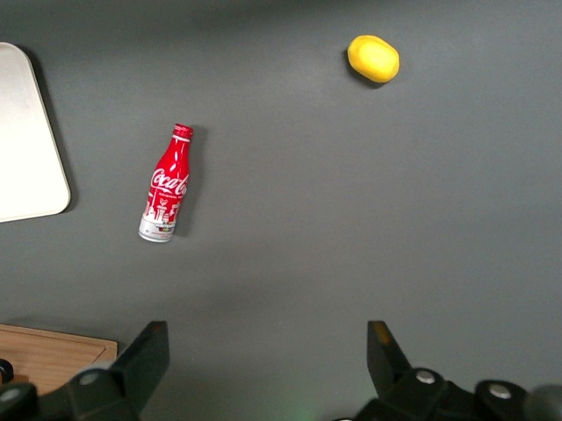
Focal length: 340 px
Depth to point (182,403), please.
About 0.667 meters.
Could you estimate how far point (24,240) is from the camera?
About 0.587 meters.
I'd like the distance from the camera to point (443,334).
About 0.644 meters.
